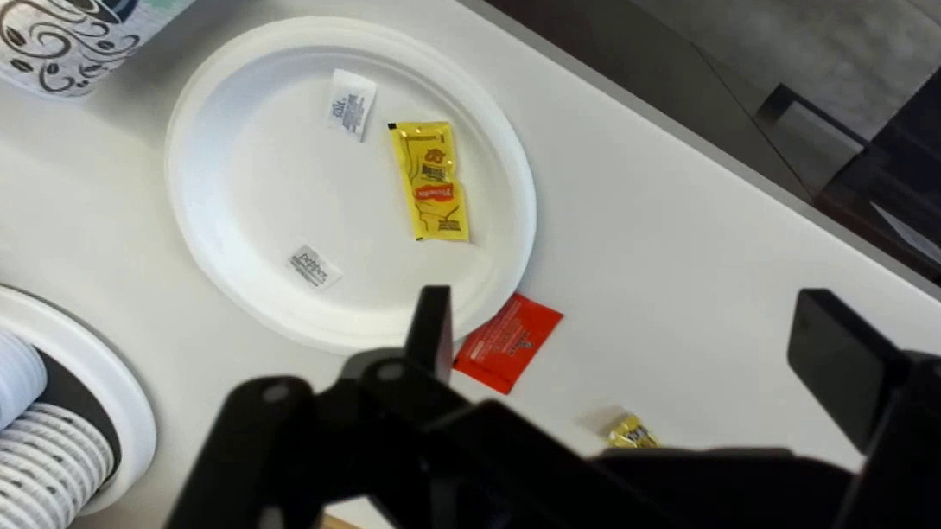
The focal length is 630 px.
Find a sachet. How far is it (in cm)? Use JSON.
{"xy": [431, 182], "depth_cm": 38.5}
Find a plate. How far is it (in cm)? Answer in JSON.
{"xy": [254, 182], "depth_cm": 39.9}
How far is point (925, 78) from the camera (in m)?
1.14
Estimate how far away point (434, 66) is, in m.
0.34
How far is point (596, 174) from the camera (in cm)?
37.8
